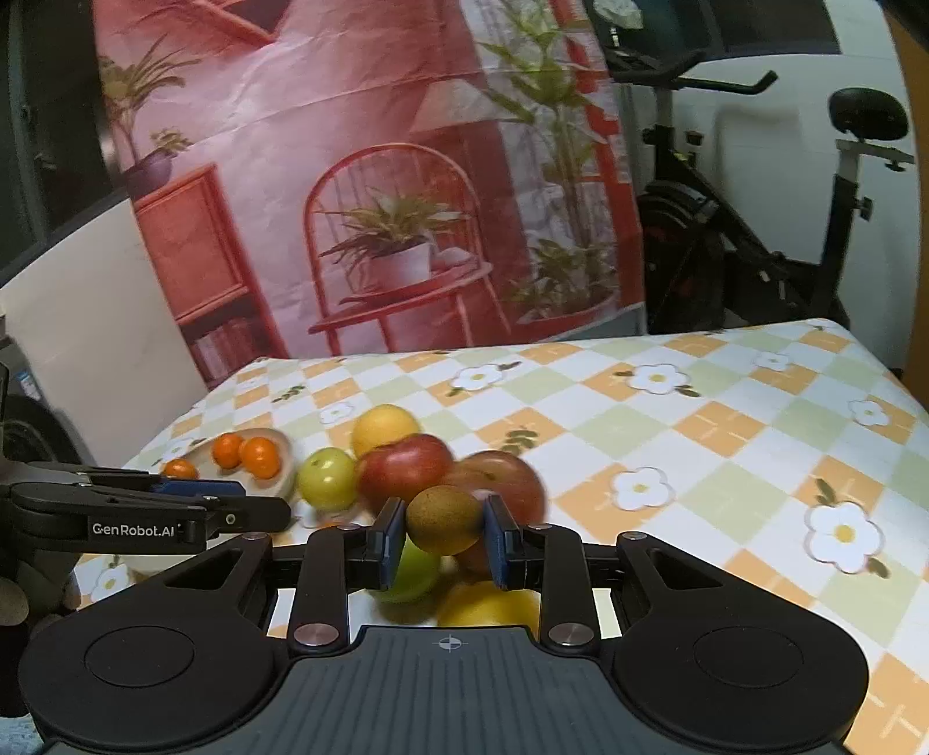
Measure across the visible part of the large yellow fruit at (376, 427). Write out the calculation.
Real span: about 4.8 cm
Opposite edges: (351, 439), (410, 413)
Span in the image = sqrt((410 - 351)^2 + (439 - 413)^2) = 64 px
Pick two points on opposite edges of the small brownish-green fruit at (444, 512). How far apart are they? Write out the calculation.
Real span: about 2.2 cm
Opposite edges: (444, 485), (444, 554)
Span in the image = 554 - 485 = 69 px
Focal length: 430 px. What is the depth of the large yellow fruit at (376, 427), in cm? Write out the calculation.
Depth = focal length * real span / span in the image = 430 * 4.8 / 64 = 32.2 cm
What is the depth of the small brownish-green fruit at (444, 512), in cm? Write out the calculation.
Depth = focal length * real span / span in the image = 430 * 2.2 / 69 = 13.7 cm
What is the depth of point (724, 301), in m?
1.052
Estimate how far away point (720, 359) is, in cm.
34.8
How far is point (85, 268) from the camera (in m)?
0.889
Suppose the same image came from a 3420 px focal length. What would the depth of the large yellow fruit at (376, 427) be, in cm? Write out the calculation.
Depth = focal length * real span / span in the image = 3420 * 4.8 / 64 = 256.5 cm
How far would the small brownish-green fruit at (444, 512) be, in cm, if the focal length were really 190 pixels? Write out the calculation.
Depth = focal length * real span / span in the image = 190 * 2.2 / 69 = 6.1 cm
